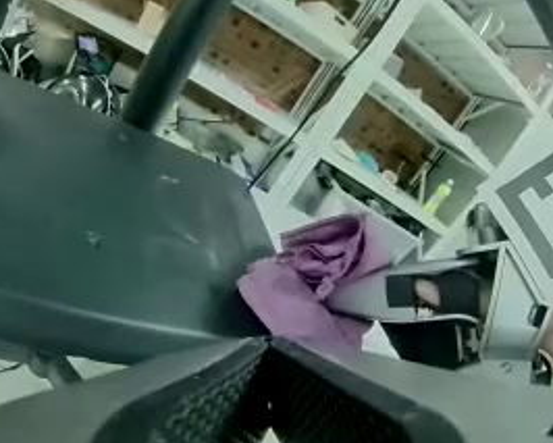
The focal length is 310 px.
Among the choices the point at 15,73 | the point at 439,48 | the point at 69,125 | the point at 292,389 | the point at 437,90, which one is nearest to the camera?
the point at 292,389

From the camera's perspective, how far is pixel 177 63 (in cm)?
28.3

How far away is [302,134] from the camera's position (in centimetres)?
135.6

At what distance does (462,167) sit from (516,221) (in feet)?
6.641

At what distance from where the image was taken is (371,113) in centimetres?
192.9

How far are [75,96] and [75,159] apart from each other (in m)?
1.069

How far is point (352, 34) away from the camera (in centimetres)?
140.5

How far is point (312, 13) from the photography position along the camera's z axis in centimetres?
134.2

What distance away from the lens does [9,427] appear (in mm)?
50

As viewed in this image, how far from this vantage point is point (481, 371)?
15.0 centimetres

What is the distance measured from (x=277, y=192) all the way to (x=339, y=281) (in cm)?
129.3

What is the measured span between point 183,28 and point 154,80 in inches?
2.38

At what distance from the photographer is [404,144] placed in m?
2.032

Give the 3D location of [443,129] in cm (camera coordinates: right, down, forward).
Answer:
(80.6, -42.2, 137.4)

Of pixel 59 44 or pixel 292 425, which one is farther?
pixel 59 44

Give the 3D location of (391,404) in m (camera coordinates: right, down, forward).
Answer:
(0.027, 0.043, 0.068)

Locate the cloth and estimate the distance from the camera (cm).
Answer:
(308,269), 21.0 cm

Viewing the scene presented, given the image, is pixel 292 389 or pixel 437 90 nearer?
pixel 292 389
